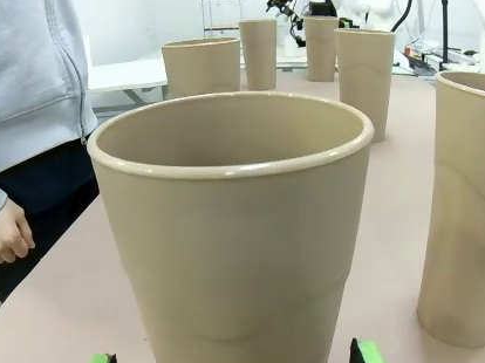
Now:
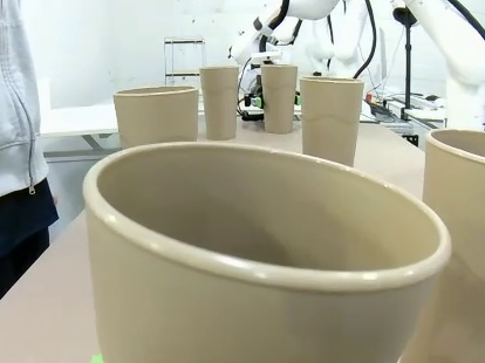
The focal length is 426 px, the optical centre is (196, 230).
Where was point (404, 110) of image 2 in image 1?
[442, 64]
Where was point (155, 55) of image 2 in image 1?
[192, 11]
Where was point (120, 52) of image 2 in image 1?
[156, 9]
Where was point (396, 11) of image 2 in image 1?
out of view
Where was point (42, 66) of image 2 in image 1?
[80, 25]
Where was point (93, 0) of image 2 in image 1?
out of view
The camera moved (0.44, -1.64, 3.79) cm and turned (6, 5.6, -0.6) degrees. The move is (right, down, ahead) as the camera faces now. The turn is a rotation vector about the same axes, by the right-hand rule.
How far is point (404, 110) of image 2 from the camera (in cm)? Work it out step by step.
Same point in image 1: (442, 64)
Lens distortion: too large to triangulate
Depth ≈ 210.8 cm
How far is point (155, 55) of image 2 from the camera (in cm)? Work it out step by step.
Same point in image 1: (192, 11)
Lens distortion: too large to triangulate
Depth ≈ 351.9 cm
